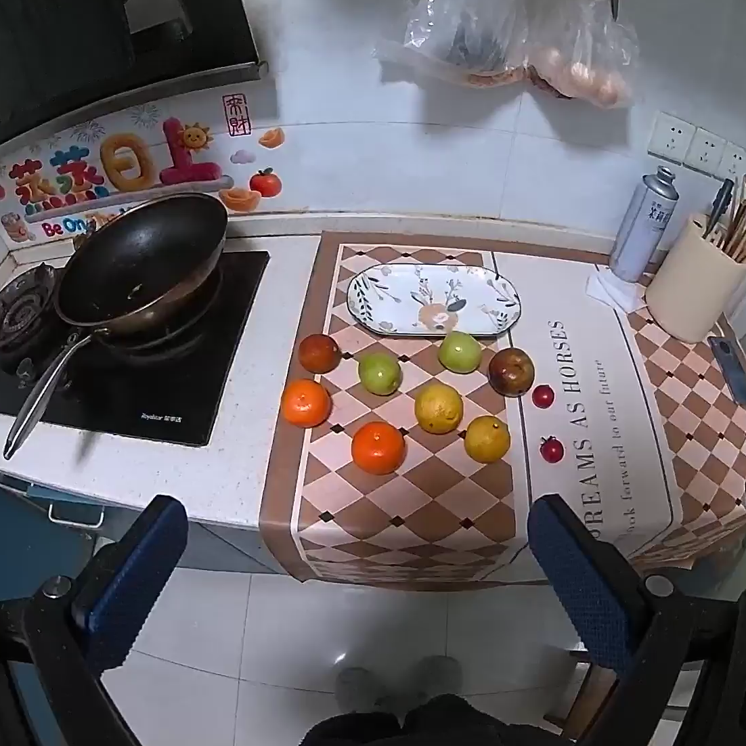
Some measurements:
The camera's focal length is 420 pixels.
### How far is it from the stove near [116, 382] over to the black wok near [144, 269]?
1. 0.319 meters
2. 0.086 meters
3. 0.133 meters
4. 0.206 meters
4. 0.206 meters

### I'd like to know the distance between the utensil holder near [699, 289] and the spray can near [641, 228].
1. 0.157 meters
2. 0.234 meters
3. 0.071 meters
4. 0.106 meters
1. 0.157 meters

### Estimate the actual length of the empty patterned plate.
1. 0.280 meters
2. 0.150 meters
1. 0.280 meters

### How far back from the lens is the utensil holder?
1. 0.285 meters
2. 0.510 meters
2. 0.510 meters

